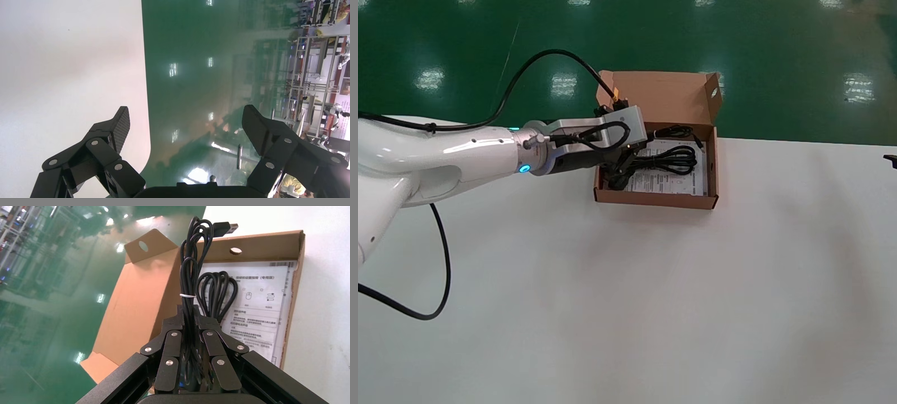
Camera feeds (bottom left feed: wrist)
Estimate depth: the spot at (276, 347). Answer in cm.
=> 22.7 centimetres.
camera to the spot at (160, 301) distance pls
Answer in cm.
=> Approximately 30.1 centimetres.
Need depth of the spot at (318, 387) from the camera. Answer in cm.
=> That's 19.4 centimetres.
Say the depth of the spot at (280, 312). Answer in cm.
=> Estimated at 23.8 centimetres.
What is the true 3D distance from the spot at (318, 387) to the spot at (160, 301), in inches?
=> Around 9.1 inches.
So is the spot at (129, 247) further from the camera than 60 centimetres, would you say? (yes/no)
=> no
